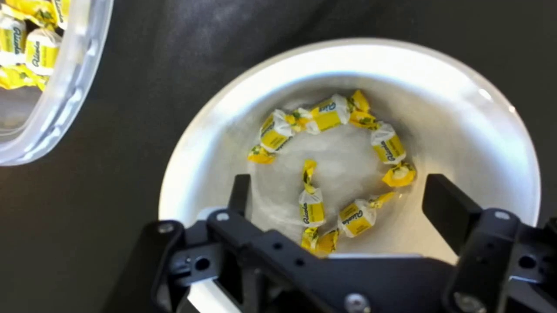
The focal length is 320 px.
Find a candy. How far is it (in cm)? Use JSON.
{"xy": [310, 200], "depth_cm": 19.8}
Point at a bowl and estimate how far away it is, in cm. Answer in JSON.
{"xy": [453, 118], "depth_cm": 14.4}
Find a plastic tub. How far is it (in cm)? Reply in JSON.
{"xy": [37, 114], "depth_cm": 14.4}
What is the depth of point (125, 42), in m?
0.185
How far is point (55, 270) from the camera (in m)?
0.248
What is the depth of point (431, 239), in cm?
17.2
